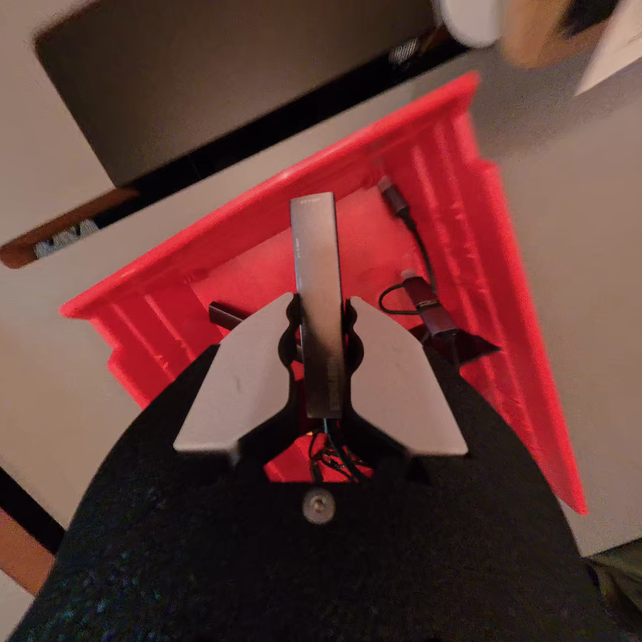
Depth of the spot at [338, 42] minus depth of the long grey hub at [318, 263], in inches?
2.2
Depth of the grey USB-C plug at [394, 201] minus depth of the spot at [212, 357], in inches?
4.3
Depth of the spot at [538, 186] minus depth of the spot at [234, 202], in inches?
3.8
Depth of the spot at [54, 537] minus depth of the spot at [55, 108], in inches?
5.1
Tell me the distance from the viewpoint to the spot at [126, 410]. Give it in inches.
10.6
So how far is the grey USB-C plug at [394, 201] from the long grey hub at [318, 263], in inches?
4.3
